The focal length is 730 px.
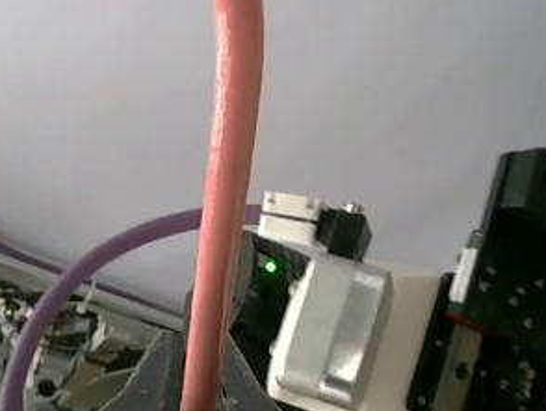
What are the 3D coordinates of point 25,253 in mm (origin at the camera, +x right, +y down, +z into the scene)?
(-266, 52, 760)

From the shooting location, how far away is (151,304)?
815mm

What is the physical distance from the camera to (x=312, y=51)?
0.593 meters

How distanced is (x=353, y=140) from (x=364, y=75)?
69 mm

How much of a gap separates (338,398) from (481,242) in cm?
7.3

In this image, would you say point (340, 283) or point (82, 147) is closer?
point (340, 283)

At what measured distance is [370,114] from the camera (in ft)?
2.098

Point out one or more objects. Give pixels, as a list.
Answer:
- pink hanger (231, 67)

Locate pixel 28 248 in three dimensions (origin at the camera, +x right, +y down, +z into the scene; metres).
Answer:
(-0.262, 0.046, 0.761)

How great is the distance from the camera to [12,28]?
57.6 cm

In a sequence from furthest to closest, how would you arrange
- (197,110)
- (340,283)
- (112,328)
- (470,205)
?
(112,328) > (470,205) > (197,110) > (340,283)

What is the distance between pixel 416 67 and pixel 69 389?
0.590 meters

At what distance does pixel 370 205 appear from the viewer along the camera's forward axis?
0.717 meters

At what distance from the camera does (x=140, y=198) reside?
70.9cm

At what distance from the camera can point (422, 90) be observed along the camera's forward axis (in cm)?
62.1

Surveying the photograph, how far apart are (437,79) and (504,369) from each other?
1.307ft

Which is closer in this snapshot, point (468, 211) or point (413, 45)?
point (413, 45)

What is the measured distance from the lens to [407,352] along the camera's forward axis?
24.0cm
